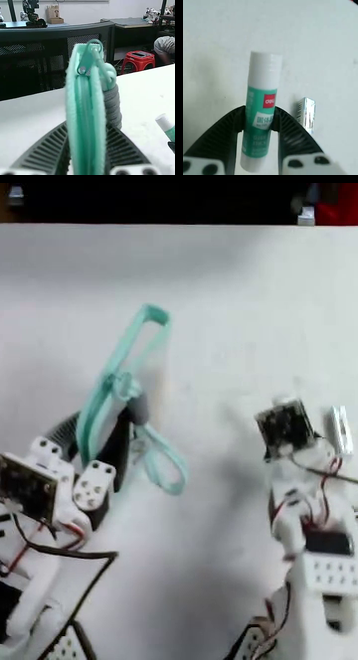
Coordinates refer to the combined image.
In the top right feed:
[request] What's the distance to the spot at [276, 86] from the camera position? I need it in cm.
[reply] 11.7 centimetres
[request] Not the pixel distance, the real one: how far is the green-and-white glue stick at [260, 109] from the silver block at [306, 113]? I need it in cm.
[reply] 8.4 centimetres
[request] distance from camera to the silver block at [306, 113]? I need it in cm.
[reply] 18.4 centimetres
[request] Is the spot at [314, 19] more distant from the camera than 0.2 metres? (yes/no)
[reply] yes
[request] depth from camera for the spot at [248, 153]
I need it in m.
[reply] 0.123 metres
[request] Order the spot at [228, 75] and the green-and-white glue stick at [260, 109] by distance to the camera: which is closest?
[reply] the green-and-white glue stick at [260, 109]
